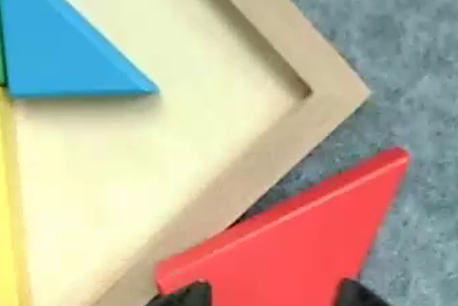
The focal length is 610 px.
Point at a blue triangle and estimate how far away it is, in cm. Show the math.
Pixel: (59, 56)
Edges: (8, 87), (78, 13)
Apparent span = sqrt((78 - 8)^2 + (87 - 13)^2) = 102 px
True span: about 2.4 cm
Distance from the camera = focal length * true span / apparent span = 610 * 2.4 / 102 = 14.4 cm
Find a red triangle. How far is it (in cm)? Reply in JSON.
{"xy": [276, 267], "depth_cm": 14.7}
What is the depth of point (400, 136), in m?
0.153
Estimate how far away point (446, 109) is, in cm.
15.1
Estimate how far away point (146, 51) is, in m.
0.147
